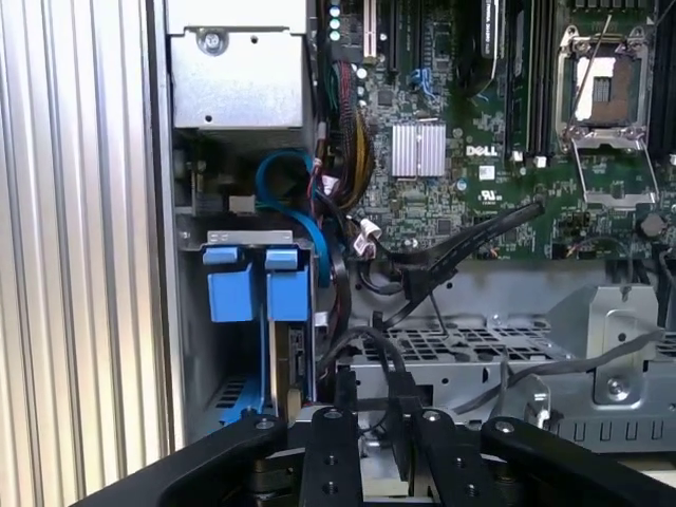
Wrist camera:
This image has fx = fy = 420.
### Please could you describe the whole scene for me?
An open metal computer case is seen from above, with a green circuit board at the upper right and dark cables running through the middle. Blue plastic parts sit in a bay on the left side of the case, beside a ribbed silver surface. A black gripper reaches in from the bottom edge.

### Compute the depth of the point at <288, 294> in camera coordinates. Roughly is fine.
22 cm

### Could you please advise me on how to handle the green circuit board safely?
Ground yourself first, and hold the board only by its edges.

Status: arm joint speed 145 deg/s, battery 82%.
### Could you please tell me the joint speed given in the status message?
145 deg/s

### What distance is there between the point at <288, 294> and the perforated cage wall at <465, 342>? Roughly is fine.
18 cm

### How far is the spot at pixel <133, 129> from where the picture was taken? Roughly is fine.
36 cm

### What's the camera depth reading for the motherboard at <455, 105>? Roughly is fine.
34 cm

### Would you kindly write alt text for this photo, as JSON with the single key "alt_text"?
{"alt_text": "Overhead view of an open computer case with a green circuit board, bundled cables and blue plastic parts, with a black gripper at the bottom edge."}

